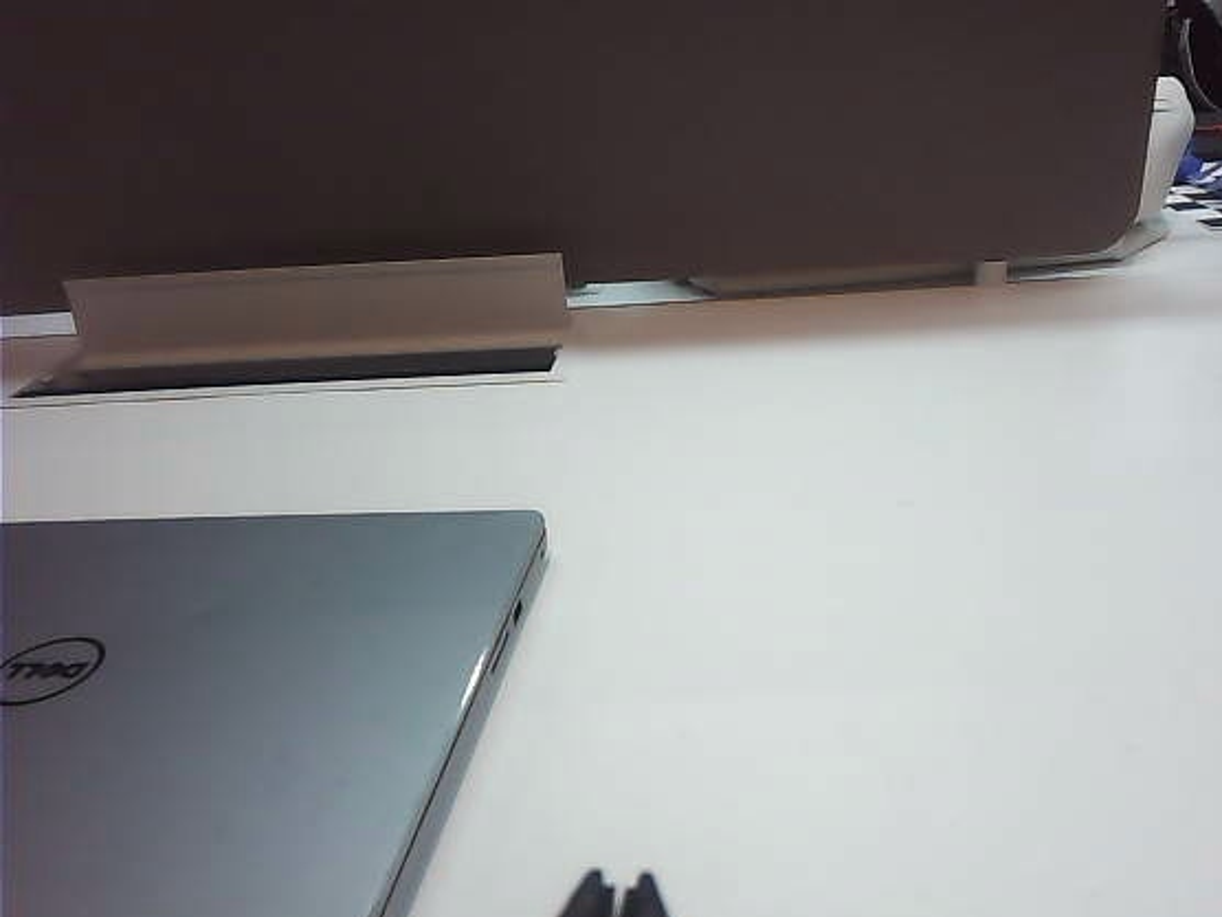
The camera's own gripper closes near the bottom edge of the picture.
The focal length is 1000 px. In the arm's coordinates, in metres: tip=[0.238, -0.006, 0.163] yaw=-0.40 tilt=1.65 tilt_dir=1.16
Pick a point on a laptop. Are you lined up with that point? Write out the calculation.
Laptop: pixel (247, 702)
Where the gripper would land if it went straight down: below the image
Error right in the image ≈ -0.162 m
Error up in the image ≈ 0.207 m
Image right, in the arm's axes = (cos(yaw), sin(yaw)) = (cos(-0.40), sin(-0.40)) = (0.921, -0.389)
Image up, in the arm's axes = (-sin(yaw), cos(yaw)) = (0.389, 0.921)
Move = error right · image right + error up · image up = -0.162 · (0.921, -0.389) + 0.207 · (0.389, 0.921) = (-0.069, 0.254) m
Goal = tip + move = (0.238, -0.006) + (-0.069, 0.254) = (0.169, 0.248) m
Length of the move = √((-0.069)² + 0.254²) = 0.263 m
Lined up (within 0.02 m)? 0.263 ≥ 0.02, so no
